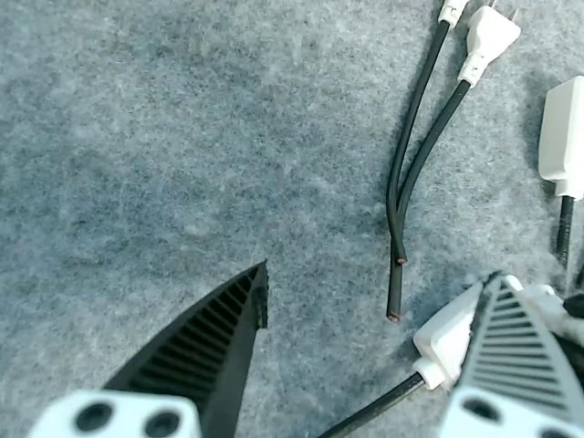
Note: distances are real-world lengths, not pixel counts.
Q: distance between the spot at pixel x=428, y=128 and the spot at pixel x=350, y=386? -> Just about 16.8 cm.
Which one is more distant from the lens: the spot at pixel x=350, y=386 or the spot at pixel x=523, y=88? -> The spot at pixel x=523, y=88 is the farther one.
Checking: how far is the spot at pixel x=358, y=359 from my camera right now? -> Its depth is about 24.0 cm.
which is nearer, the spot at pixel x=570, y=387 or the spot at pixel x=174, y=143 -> It's the spot at pixel x=570, y=387.
